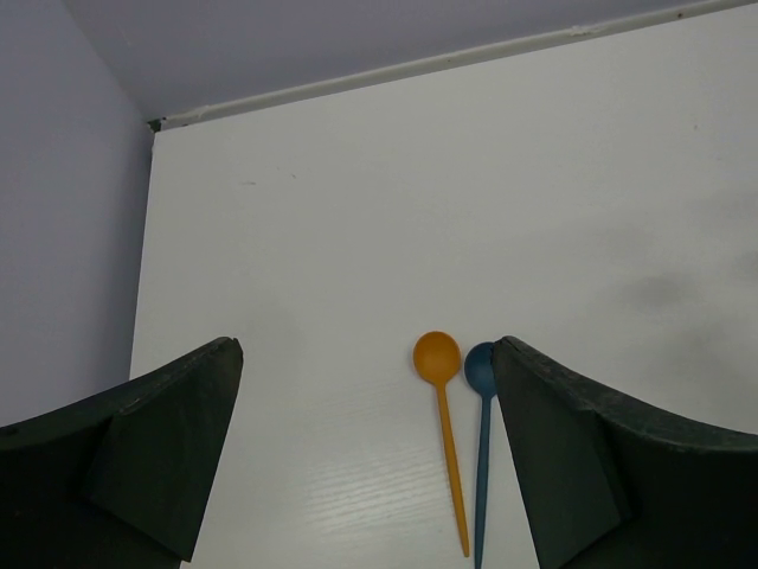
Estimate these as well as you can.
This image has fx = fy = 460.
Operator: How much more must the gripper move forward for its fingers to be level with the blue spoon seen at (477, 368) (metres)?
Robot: ~0.118m
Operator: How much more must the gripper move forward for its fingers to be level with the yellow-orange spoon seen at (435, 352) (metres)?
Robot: ~0.135m
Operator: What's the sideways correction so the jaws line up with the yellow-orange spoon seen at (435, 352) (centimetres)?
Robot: right by 5.3cm
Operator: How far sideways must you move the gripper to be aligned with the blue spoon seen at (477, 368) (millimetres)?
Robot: right by 89mm
